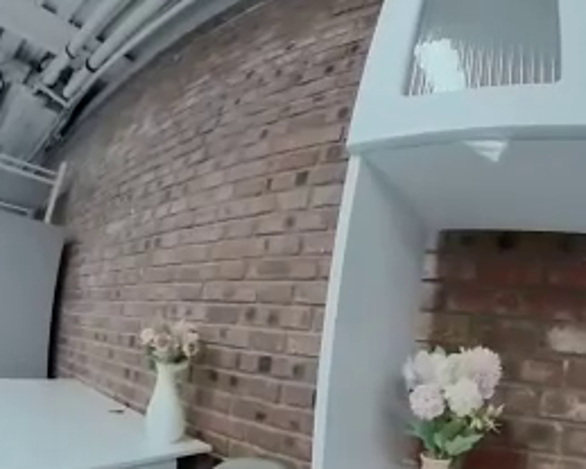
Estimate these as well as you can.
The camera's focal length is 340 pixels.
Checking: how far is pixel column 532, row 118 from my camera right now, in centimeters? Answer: 28.6 cm
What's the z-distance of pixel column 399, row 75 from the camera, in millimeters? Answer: 417 mm
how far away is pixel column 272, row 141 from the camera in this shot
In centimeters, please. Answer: 108.6 cm
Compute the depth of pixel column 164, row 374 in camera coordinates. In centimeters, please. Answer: 88.9 cm
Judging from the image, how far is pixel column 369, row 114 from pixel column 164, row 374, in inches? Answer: 31.4 in
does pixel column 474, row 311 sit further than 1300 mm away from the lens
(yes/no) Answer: no
